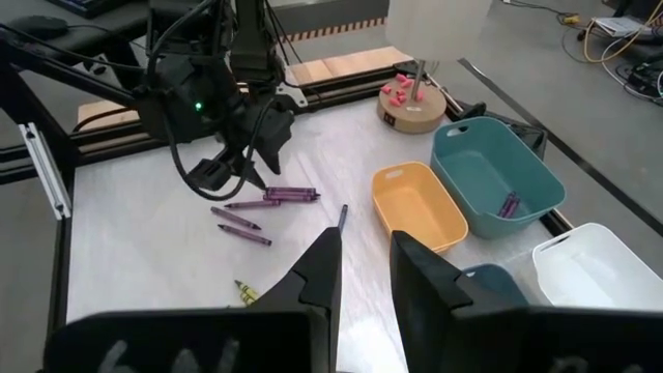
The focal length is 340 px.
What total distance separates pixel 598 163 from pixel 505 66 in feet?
3.179

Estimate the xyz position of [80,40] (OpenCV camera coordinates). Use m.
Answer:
(-0.552, -0.317, 0.720)

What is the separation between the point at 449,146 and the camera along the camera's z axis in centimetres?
62.8

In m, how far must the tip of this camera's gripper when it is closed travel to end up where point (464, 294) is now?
0.047

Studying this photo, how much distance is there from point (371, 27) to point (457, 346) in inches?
116.66

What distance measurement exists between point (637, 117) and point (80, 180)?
9.668 feet

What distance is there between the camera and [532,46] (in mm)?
2677

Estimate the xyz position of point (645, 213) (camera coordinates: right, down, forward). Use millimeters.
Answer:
(1577, 136, 1687)

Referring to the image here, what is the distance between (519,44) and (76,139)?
3039 millimetres

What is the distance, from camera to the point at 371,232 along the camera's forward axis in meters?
0.547

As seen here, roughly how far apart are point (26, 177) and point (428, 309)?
2.388 ft

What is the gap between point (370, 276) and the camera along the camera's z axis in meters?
0.501

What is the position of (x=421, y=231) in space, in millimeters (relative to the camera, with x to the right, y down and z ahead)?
(140, 72, 547)

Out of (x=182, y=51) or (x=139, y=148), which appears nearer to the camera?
(x=182, y=51)

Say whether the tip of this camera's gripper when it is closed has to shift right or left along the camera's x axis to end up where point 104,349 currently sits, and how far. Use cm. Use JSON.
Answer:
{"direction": "left", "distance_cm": 3.6}

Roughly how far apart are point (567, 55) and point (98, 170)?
3.193 meters

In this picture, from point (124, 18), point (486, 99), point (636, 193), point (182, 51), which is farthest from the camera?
point (486, 99)

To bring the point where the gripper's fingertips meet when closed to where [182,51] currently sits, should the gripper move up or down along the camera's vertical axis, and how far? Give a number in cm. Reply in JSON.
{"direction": "up", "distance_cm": 16.0}

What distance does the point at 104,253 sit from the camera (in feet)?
1.635

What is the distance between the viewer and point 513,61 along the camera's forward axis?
8.238ft

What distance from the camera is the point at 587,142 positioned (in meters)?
2.009

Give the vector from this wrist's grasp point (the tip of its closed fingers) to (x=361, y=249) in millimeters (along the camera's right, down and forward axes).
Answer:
(30, 79, 418)

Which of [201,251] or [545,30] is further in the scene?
[545,30]

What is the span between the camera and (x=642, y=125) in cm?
213.4

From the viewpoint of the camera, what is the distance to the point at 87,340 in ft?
0.117

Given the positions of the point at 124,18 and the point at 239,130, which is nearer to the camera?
the point at 239,130

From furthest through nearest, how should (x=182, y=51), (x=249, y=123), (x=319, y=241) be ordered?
(x=249, y=123) > (x=182, y=51) > (x=319, y=241)
